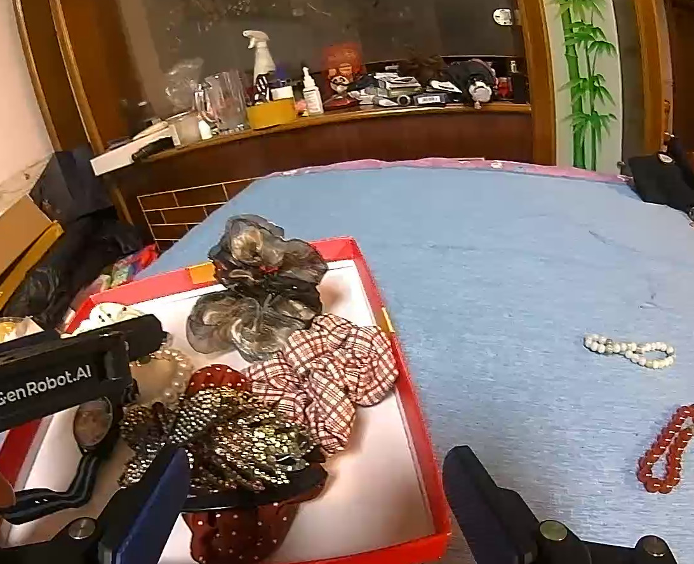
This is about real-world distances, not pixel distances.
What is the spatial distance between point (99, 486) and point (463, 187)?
508 mm

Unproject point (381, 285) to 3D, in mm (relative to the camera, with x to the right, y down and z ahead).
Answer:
(28, 3, 319)

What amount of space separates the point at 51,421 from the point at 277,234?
0.23 meters

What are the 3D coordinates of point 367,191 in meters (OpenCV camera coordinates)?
(0.029, -0.124, 0.525)

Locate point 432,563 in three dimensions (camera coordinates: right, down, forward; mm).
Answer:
(39, 115, 129)

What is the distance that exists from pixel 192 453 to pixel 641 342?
28.6cm

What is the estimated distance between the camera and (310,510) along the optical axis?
0.515ft

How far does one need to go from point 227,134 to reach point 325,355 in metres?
0.77

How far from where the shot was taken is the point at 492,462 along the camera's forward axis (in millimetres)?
169

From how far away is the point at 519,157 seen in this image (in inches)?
27.98

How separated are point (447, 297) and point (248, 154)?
0.70m

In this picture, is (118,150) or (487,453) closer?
(487,453)

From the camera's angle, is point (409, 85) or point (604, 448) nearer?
point (604, 448)

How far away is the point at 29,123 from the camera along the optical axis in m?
1.11

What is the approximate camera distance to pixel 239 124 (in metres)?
0.83

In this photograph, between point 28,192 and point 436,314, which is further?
point 28,192

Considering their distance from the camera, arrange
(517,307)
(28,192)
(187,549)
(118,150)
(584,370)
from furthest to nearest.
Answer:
(28,192)
(118,150)
(517,307)
(584,370)
(187,549)

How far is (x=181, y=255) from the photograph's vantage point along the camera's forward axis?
455mm

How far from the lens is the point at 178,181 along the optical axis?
960 millimetres

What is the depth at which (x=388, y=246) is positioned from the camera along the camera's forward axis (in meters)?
0.38

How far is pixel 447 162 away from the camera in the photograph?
23.37 inches

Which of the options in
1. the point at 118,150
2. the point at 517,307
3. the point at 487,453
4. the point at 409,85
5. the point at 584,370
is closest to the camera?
the point at 487,453

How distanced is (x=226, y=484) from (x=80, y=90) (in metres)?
1.33
